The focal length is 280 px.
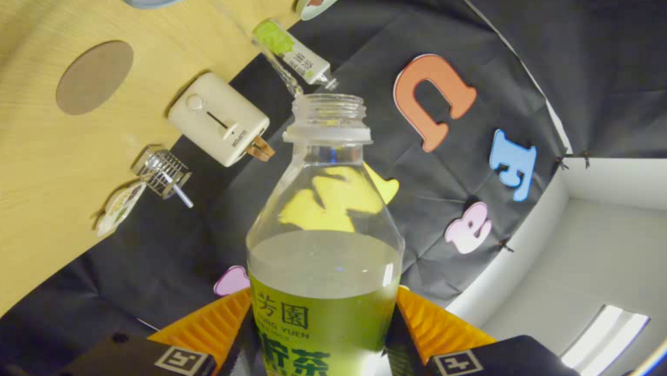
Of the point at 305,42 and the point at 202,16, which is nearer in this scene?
the point at 202,16

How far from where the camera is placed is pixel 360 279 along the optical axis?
0.300 ft

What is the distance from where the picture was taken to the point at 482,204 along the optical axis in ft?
3.50

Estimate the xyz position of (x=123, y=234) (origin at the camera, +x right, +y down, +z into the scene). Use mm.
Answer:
(-681, 185, 703)

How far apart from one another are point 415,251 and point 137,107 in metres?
1.05

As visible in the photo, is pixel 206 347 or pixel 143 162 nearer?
pixel 206 347

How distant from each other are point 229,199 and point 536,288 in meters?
1.83

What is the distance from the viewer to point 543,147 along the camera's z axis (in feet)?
3.48

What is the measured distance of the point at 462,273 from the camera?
1185mm

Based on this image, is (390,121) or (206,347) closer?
(206,347)

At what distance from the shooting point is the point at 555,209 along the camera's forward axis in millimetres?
1332

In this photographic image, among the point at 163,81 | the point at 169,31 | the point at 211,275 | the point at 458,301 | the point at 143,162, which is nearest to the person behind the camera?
the point at 169,31

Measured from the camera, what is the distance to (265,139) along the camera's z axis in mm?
758

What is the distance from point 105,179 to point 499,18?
133.9 cm

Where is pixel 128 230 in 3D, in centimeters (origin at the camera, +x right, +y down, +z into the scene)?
(-65.5, 16.5, 70.6)

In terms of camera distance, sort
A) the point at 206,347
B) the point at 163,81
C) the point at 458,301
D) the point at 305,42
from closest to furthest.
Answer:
the point at 206,347 → the point at 163,81 → the point at 305,42 → the point at 458,301

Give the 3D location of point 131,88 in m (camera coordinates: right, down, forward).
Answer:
(-0.314, -0.172, 0.322)

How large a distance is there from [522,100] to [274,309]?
1277 millimetres

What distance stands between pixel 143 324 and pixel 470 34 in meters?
1.72

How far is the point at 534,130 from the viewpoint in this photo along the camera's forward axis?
39.66 inches

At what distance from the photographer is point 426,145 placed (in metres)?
0.91

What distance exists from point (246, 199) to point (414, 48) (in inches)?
29.92

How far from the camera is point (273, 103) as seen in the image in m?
0.73
